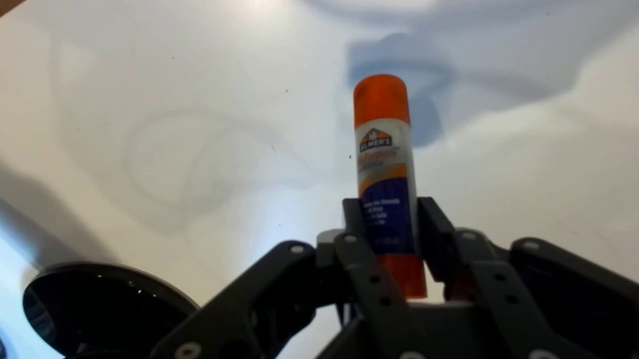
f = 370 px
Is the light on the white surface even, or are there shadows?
Uneven, with soft shadows.
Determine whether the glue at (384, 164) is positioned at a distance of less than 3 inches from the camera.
No
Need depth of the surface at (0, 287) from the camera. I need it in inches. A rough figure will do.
15
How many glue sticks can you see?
There is one glue stick.
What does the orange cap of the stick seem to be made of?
It seems to be made of plastic.
